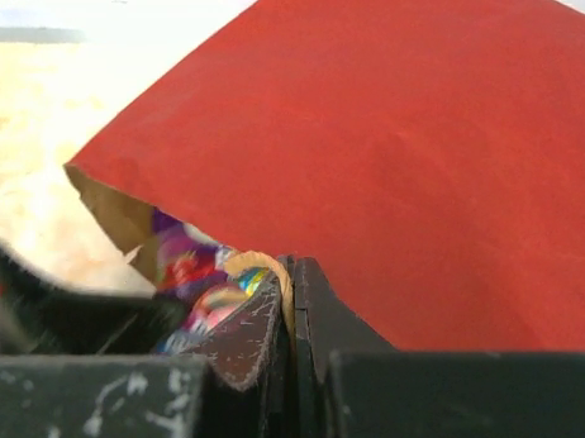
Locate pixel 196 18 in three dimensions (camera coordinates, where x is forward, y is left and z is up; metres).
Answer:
(0.458, 0.089, 0.187)

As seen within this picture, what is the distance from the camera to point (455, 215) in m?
0.207

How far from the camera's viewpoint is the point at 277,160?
22.0 centimetres

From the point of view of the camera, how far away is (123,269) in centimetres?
37.3

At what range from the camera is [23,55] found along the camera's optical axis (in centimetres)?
45.9

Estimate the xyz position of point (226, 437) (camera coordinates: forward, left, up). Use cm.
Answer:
(3.8, 0.5, -1.6)

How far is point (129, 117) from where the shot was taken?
238 millimetres

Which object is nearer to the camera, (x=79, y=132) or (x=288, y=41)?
(x=288, y=41)

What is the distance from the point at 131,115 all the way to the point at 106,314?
10.6 cm

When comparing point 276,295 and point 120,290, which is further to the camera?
point 120,290

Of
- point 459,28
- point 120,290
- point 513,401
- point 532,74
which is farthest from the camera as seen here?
point 120,290

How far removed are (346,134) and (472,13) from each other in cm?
12.5

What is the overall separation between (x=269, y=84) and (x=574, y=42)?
170 millimetres

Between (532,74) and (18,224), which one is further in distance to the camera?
(18,224)

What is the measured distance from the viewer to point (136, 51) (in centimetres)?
45.2

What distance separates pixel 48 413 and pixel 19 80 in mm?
496

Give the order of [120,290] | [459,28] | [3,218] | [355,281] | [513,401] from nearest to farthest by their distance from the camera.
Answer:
[513,401] → [355,281] → [459,28] → [120,290] → [3,218]

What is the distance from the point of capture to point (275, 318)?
0.323 ft

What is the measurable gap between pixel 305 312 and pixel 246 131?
0.466 ft

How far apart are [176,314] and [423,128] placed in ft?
0.583

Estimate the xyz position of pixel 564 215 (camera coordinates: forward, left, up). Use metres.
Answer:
(0.209, -0.117, 0.001)

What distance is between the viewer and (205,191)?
0.210 m

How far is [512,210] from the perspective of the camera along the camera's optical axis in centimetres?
20.9
